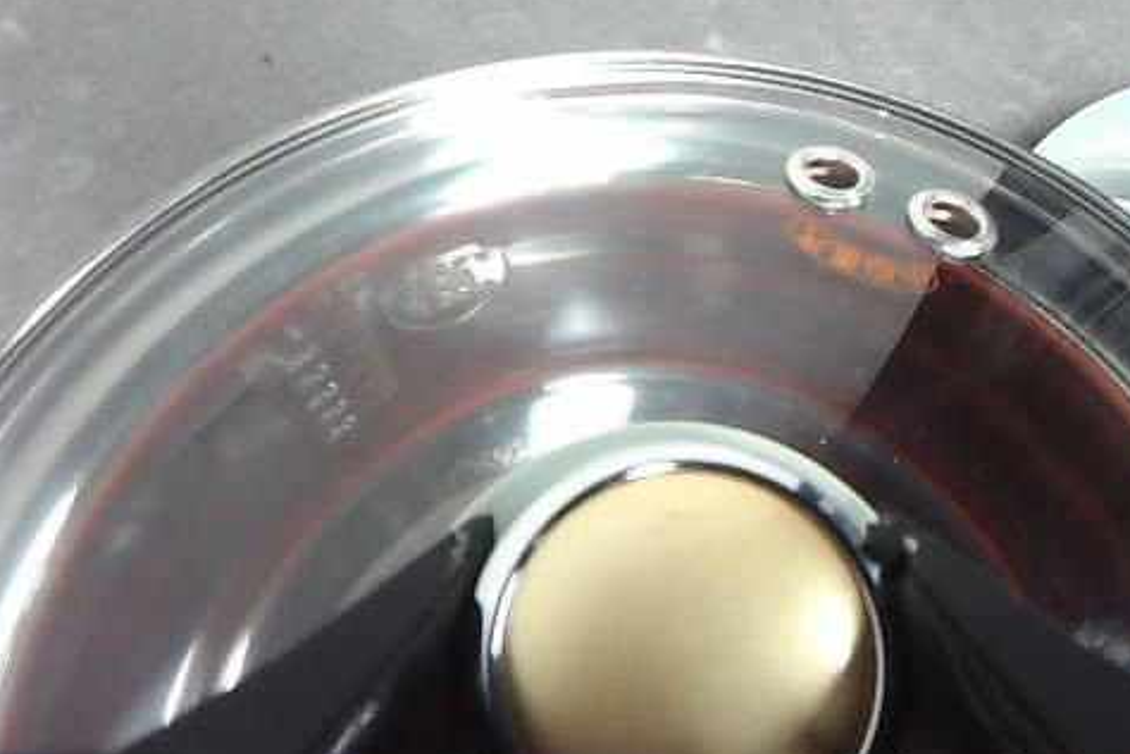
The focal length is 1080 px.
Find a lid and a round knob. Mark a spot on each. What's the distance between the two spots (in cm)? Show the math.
Lid: at (408, 328), depth ~ 20.1 cm
Round knob: at (690, 662), depth ~ 11.7 cm
Offset across the image ~ 6.3 cm
Depth offset = 20.1 - 11.7 = 8.4 cm
Distance = sqrt(offset across the image**2 + depth offset**2) = sqrt(6.3**2 + 8.4**2) = 10.5 cm
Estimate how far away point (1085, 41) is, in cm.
41.0
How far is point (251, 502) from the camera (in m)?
0.194
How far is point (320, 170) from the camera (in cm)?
19.9
